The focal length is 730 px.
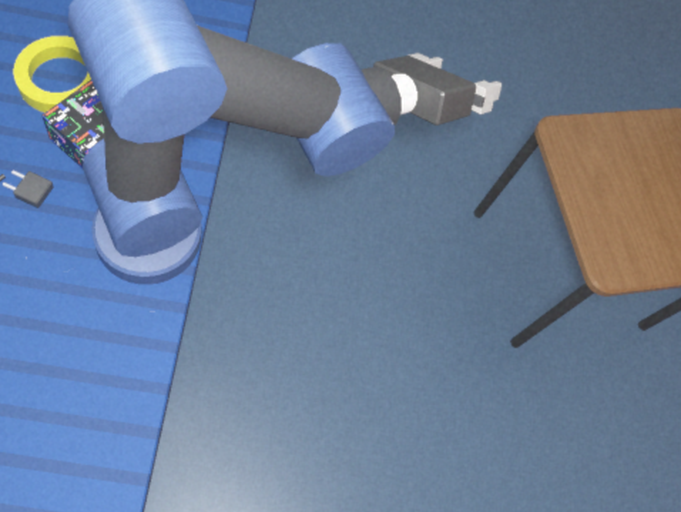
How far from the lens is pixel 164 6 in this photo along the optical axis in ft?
1.837

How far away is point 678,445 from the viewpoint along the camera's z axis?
6.302 feet

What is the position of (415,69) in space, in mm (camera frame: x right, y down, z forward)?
(90, -224, 864)

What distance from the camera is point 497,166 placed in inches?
85.21

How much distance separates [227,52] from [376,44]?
68.47 inches

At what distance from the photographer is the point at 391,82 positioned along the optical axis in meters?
0.791

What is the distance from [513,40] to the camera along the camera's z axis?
7.783ft

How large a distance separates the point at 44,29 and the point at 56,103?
0.146 meters

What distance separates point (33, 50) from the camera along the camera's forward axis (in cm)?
94.6

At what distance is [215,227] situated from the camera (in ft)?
6.332

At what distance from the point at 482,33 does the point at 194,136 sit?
5.403 feet

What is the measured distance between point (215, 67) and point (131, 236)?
253 millimetres

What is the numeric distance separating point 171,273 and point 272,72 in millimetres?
312

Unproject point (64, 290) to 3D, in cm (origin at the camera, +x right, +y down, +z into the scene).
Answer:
(-32.5, 4.0, 85.5)

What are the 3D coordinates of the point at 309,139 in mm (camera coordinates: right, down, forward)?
(-32, -121, 745)

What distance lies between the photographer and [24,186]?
34.62 inches

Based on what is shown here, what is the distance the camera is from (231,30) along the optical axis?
104.4 centimetres
